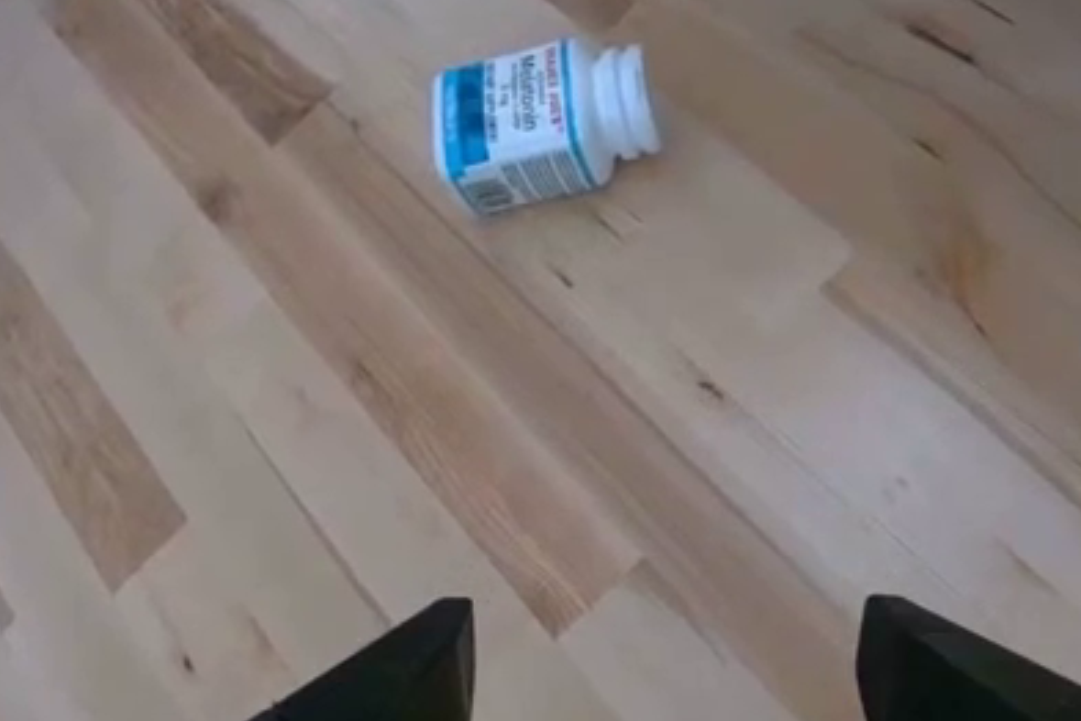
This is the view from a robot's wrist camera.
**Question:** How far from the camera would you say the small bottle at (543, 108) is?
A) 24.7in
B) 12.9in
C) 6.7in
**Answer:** B

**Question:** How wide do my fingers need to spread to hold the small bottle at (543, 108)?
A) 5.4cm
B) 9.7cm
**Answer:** A

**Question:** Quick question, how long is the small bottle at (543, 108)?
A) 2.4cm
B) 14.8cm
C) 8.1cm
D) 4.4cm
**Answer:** C

